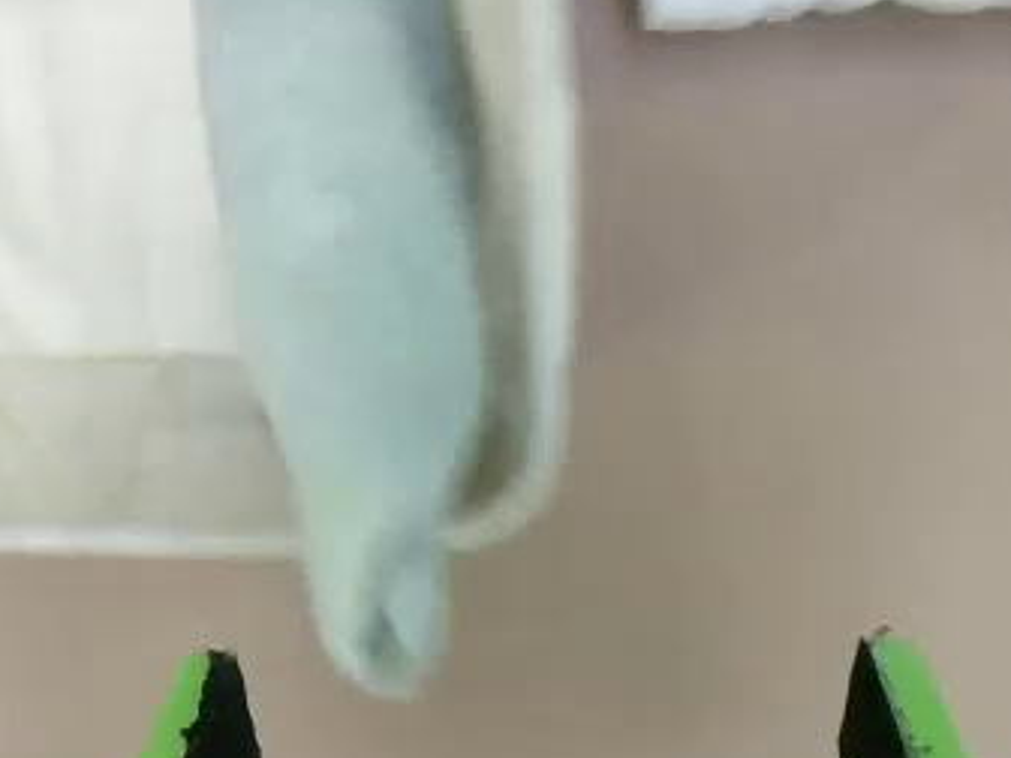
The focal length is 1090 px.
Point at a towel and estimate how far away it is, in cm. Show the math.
Position in the image: (329, 43)
Edge pixels: (233, 289), (477, 255)
Apparent size = sqrt((477 - 233)^2 + (289 - 255)^2) = 246 px
Real size: about 6.0 cm
Distance from the camera = focal length * real size / apparent size = 1090 * 6.0 / 246 = 26.6 cm
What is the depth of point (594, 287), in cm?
39.6
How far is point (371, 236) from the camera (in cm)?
24.3
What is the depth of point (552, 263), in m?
0.257
